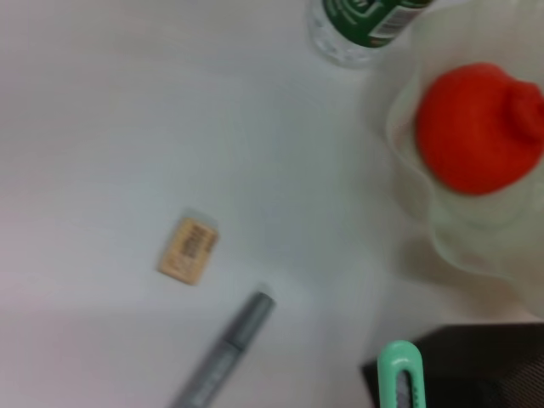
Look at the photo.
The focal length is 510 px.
The depth of the point at (470,128) minus the depth of the point at (178,321) comes out to 0.046 m.
The depth of the point at (389,71) minus the depth of the point at (310,217) comes out to 0.048 m.
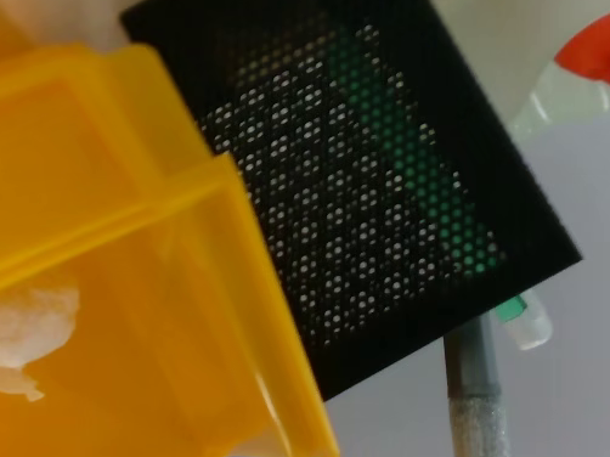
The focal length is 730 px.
The depth of the point at (72,291) minus the depth of the point at (120,213) comes out to 0.150 m.
